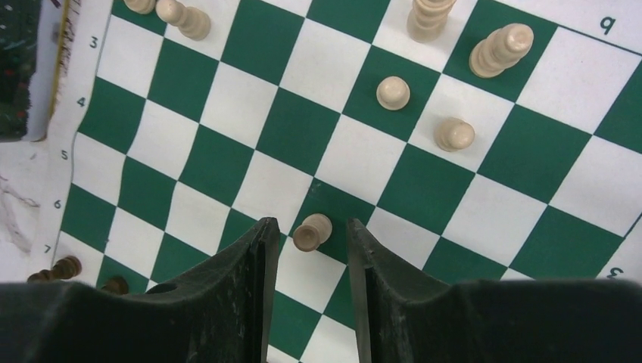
1. From the camera, how far is pixel (562, 51) (inches)?
Around 5.8 inches.
2. How far away does pixel (628, 75) sit from the point where this was shot (inches)?
Around 5.7 inches.
3. Give the depth of pixel (159, 272) relative to the camera. Give it in inches.
Around 8.4 inches.
4. Determine whether pixel (172, 219) is located at a distance greater than 10 inches from the camera. True or false?
False.
5. Along the viewing direction, how far away is pixel (279, 338) (inches)?
Around 8.0 inches.
6. Say the depth of pixel (230, 158). Give it in inches.
Around 7.4 inches.
7. depth from camera for pixel (359, 245)
Give it in inches.
Around 4.2 inches.
8. How far would I have to move to get from pixel (159, 272) to pixel (359, 245) in a straight line (inches)?
Around 6.4 inches.
